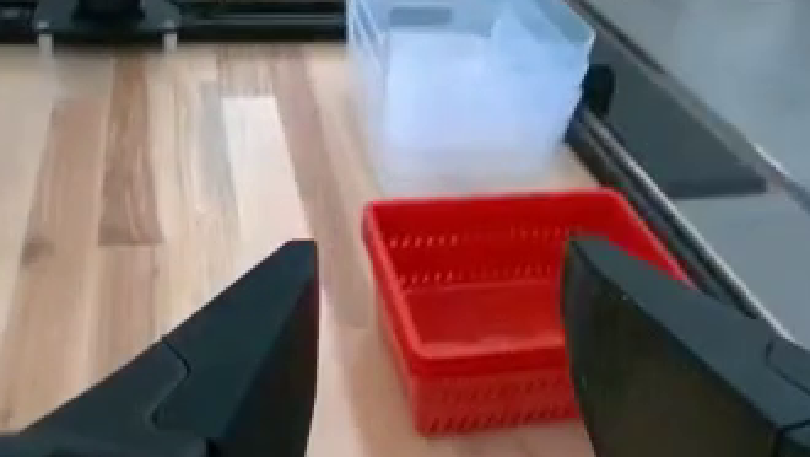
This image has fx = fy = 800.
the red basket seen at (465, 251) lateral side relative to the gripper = right
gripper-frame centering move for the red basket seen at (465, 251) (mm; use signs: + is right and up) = [46, -164]
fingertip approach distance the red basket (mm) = 312
